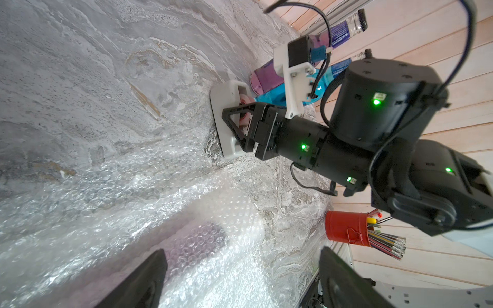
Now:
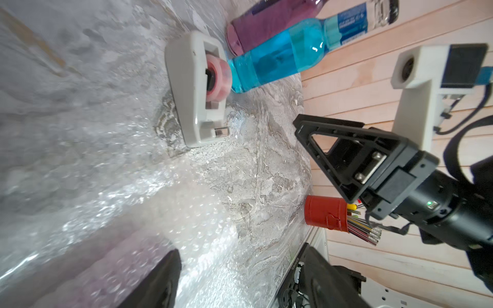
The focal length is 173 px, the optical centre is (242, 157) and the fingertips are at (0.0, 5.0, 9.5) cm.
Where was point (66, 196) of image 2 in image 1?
[159, 191]
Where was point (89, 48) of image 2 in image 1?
[171, 103]
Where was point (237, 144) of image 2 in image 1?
[260, 161]
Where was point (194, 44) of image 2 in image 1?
[231, 87]
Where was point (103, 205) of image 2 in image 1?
[180, 197]
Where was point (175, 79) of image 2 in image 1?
[218, 115]
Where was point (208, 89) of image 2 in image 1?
[240, 116]
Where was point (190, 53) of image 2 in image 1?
[230, 94]
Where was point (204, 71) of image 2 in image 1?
[238, 105]
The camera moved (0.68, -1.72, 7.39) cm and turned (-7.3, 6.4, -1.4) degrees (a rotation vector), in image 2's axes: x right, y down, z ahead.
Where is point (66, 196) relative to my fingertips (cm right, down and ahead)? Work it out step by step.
Match in image 1: (159, 191)
Lens distortion: small
Without the rotation = (159, 191) rotated by (7.3, -6.4, 1.4) degrees = (135, 168)
Disparity in x = 135 − 66 = 69 px
Pixels from centre = 135 − 242 = -107 px
Depth = (focal length × move right − pixels from centre × move ahead) ÷ disparity = (173 × 0.68 − (-107) × 7.39) ÷ 69 = (117.64 − (-790.73)) ÷ 69 = 908.37 ÷ 69 = 13.2 cm
Right of the camera ≈ -13.5 cm
Down from the camera ≈ 2.8 cm
From the fingertips = (right, down, depth) − fingertips = (-13.5, 2.8, 13.2) − (0.0, 5.0, 9.5) = (-13.5, -2.2, 3.7) cm
Would closing now pinch that exact spot? no
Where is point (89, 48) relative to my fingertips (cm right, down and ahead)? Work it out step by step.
Match in image 1: (171, 103)
Lens distortion: small
Without the rotation = (171, 103) rotated by (7.3, -6.4, 1.4) degrees = (144, 72)
Disparity in x = 144 − 89 = 55 px
Pixels from centre = 144 − 242 = -98 px
Depth = (focal length × move right − pixels from centre × move ahead) ÷ disparity = (173 × 0.68 − (-98) × 7.39) ÷ 55 = (117.64 − (-724.22)) ÷ 55 = 841.86 ÷ 55 = 15.3 cm
Right of the camera ≈ -13.5 cm
Down from the camera ≈ -9.1 cm
From the fingertips = (right, down, depth) − fingertips = (-13.5, -9.1, 15.3) − (0.0, 5.0, 9.5) = (-13.5, -14.1, 5.8) cm
Would closing now pinch that exact spot? no
